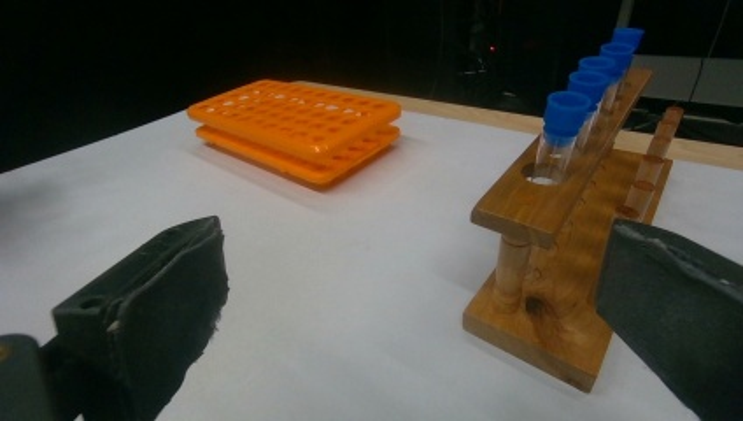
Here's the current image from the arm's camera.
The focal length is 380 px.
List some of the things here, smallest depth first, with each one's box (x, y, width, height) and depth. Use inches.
test tube with blue cap: [529, 91, 62, 93], 6.0 in
test tube with blue cap: [568, 70, 42, 81], 6.7 in
test tube with blue cap: [578, 56, 39, 55], 7.5 in
test tube with blue cap: [599, 42, 35, 70], 8.0 in
wooden test tube rack: [463, 68, 187, 325], 8.1 in
test tube with blue cap: [612, 28, 33, 23], 9.2 in

